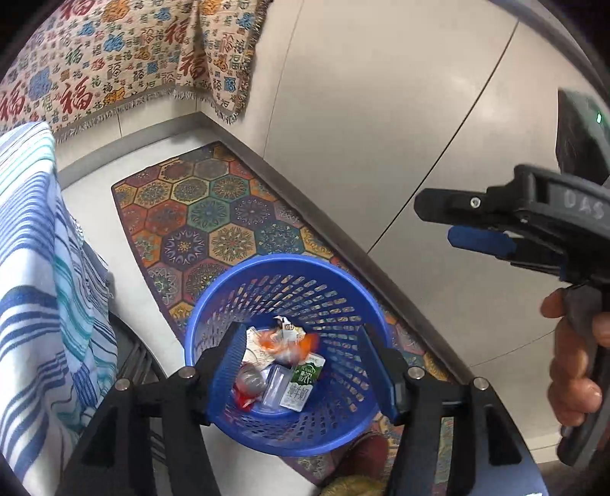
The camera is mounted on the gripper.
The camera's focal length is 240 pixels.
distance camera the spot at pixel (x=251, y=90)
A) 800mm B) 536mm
B)
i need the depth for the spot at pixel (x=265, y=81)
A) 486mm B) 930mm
A)
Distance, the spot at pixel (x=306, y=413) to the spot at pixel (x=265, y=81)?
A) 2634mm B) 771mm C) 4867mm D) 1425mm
B)
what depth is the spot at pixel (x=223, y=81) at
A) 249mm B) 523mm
B)
